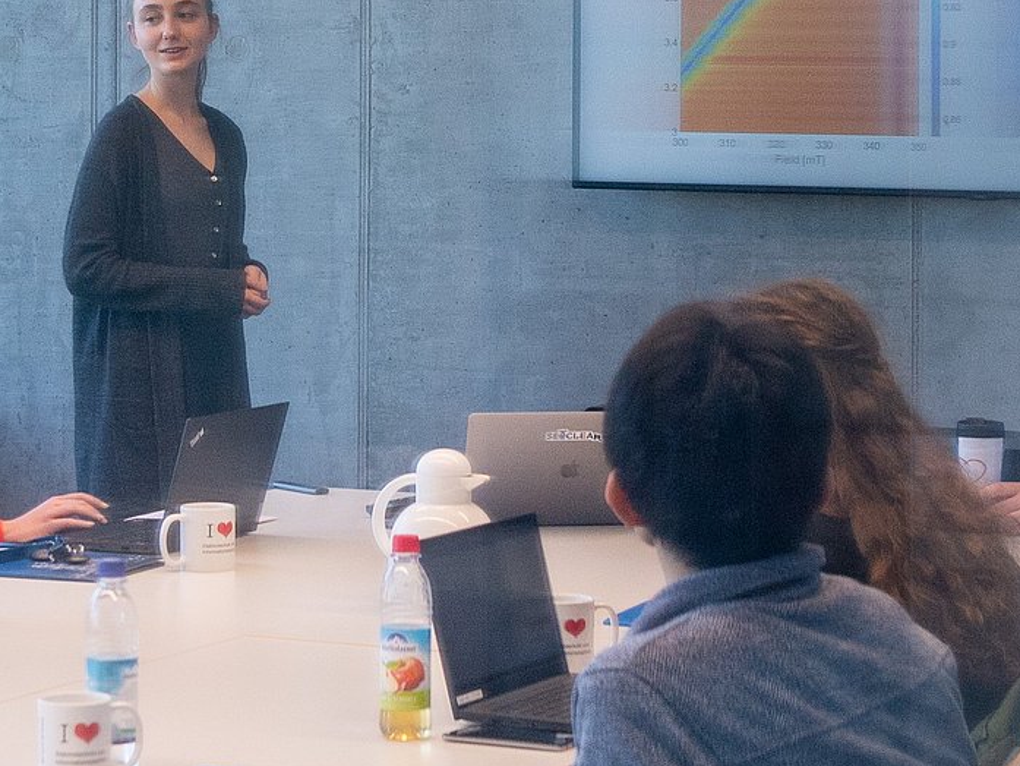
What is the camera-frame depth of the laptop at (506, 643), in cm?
271.1
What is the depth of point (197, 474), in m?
3.840
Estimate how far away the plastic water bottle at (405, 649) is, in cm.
261.7
